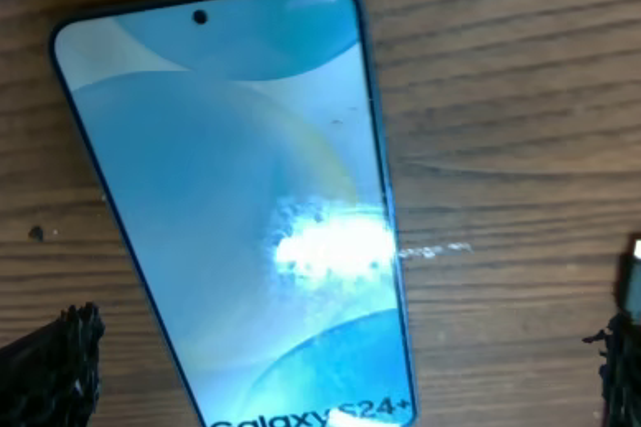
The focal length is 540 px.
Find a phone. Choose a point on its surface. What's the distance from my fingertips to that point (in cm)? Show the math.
Where the fingertips would meet: at (351, 347), depth ≈ 9.5 cm
Phone: at (218, 79), depth ≈ 12.0 cm
Forward = object depth - fingertip depth = 12.0 - 9.5 = 2.5 cm
Right of the fingertips ≈ -3.0 cm
Down from the fingertips ≈ -5.1 cm
Total distance = √(forward² + right² + down²) = √(2.5² + (-3.0)² + (-5.1)²) = 6.4 cm
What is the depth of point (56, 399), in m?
0.085
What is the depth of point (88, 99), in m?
0.121
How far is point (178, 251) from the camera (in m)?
0.141
